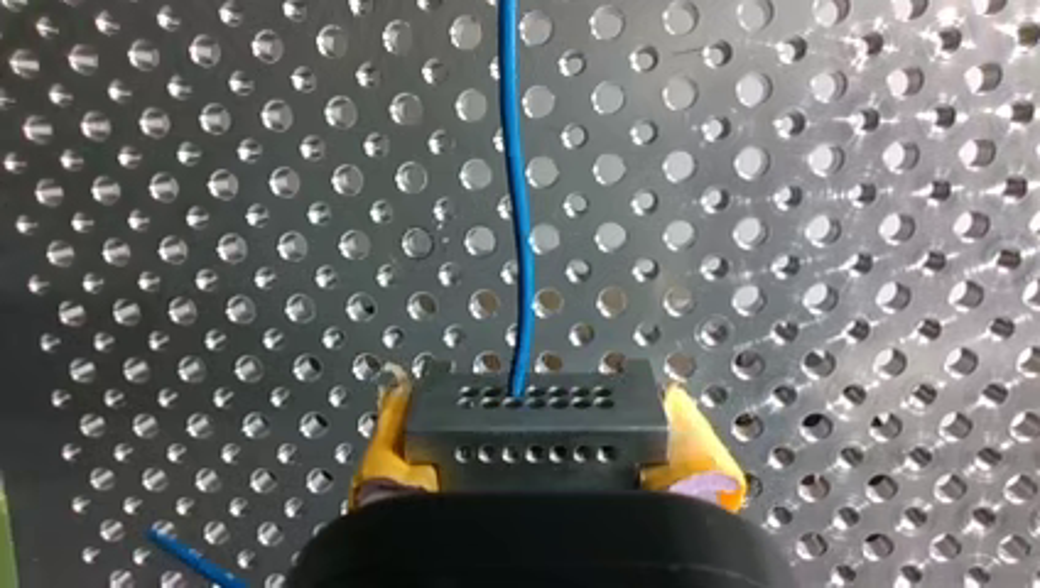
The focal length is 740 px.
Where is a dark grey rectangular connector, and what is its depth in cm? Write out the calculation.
Position in the image: (567, 437)
Opposite edges: (408, 425), (665, 425)
Apparent span = 665 − 408 = 257 px
Physical span ≈ 4.1 cm
Depth = focal length × physical span / apparent span = 740 × 4.1 / 257 = 11.8 cm
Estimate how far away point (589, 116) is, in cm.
21.4
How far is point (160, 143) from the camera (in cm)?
23.1
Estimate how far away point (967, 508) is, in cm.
22.8
